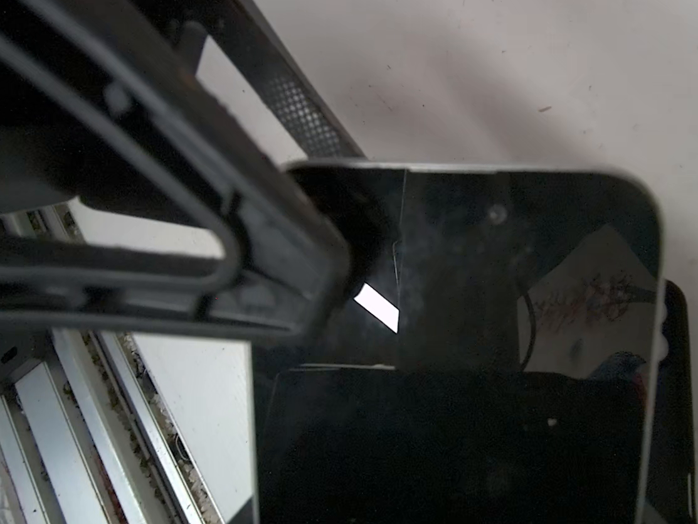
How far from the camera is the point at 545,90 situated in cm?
25.3

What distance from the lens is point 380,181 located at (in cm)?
6.9

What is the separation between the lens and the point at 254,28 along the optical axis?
0.10m

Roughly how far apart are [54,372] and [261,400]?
0.29 meters

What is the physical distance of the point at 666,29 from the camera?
0.24m

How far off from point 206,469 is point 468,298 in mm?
234

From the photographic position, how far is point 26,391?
309 millimetres

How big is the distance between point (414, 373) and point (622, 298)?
0.04m

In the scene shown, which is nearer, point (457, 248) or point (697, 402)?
point (457, 248)

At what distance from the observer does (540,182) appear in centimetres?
6.3

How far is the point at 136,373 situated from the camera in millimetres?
292

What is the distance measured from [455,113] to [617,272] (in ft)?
0.75

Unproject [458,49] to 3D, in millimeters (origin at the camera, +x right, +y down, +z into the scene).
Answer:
(77, -137, 282)

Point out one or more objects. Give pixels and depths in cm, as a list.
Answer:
- phone [457,297]: 6.8 cm

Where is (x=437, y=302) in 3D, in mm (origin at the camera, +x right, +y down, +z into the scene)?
(15, 6, 69)

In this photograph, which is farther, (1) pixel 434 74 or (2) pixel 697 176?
(1) pixel 434 74

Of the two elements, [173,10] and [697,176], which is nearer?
[173,10]

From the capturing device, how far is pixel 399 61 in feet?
0.97
